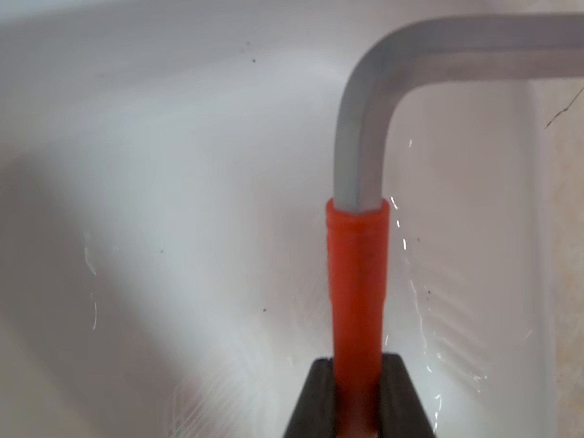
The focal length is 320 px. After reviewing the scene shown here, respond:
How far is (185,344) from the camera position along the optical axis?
12.9cm

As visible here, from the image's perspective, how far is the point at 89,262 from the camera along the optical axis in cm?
10.9

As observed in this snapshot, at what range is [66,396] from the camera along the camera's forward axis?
0.120 meters

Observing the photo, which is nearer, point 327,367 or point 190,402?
point 327,367

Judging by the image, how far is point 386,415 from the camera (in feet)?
0.234

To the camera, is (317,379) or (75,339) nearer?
(317,379)

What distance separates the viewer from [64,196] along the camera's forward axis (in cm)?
10.2

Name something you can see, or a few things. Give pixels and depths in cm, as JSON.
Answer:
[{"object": "red hex key", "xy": [358, 273], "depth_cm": 7.2}]

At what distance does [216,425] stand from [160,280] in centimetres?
6.5

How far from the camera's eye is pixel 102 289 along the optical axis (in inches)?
4.46

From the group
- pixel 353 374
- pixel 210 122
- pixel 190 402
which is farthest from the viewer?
pixel 190 402

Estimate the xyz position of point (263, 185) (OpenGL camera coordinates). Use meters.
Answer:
(-0.009, 0.012, -0.119)

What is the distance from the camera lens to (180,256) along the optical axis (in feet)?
0.388

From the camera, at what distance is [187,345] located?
129 millimetres

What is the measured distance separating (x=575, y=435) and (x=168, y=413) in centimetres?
40.0

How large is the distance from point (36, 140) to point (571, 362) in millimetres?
383

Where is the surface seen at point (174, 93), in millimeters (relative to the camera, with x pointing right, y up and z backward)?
(-33, 34, -101)

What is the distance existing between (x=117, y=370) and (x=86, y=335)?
16 mm
